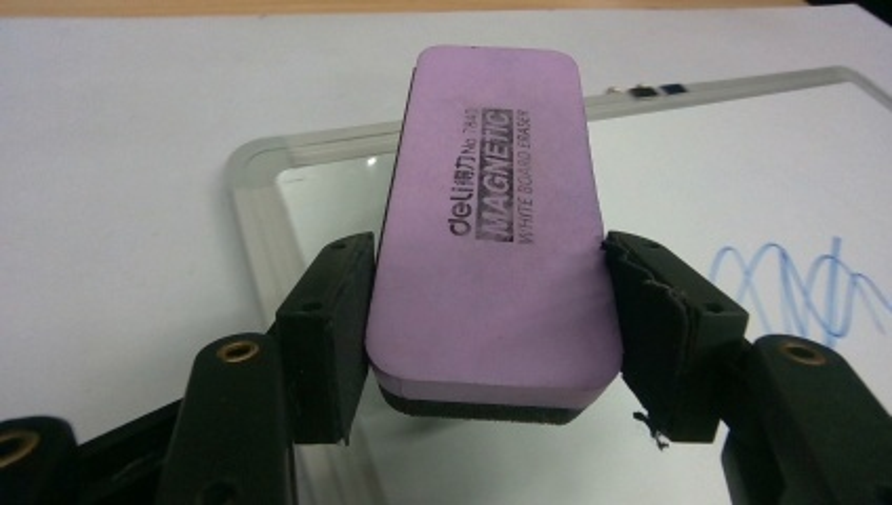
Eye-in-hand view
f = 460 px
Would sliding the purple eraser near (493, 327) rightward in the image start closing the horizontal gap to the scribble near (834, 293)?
yes
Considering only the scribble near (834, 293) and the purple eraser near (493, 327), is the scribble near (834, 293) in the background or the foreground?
the background
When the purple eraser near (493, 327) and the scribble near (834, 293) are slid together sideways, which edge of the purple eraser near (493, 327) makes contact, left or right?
right
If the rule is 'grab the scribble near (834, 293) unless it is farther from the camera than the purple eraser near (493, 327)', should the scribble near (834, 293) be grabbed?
no
